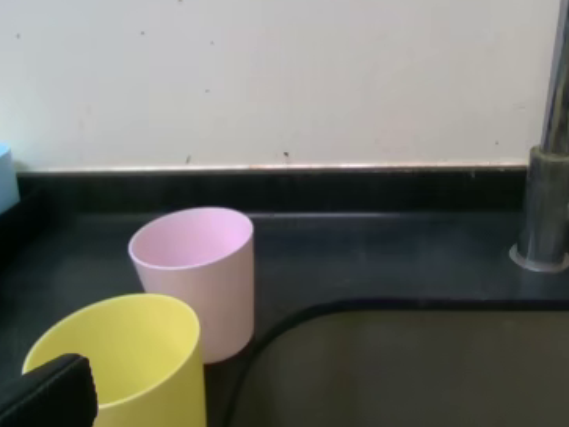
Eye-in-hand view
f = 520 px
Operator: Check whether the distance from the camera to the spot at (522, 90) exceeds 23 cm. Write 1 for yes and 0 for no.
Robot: 1
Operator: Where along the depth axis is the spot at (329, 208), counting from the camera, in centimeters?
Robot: 50.1 cm.
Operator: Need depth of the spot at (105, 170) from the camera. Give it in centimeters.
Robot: 53.8 cm.
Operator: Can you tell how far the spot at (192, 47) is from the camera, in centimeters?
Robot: 47.1 cm.
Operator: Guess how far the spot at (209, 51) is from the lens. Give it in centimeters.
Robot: 46.9 cm.
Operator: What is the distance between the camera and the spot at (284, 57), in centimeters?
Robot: 46.0 cm.
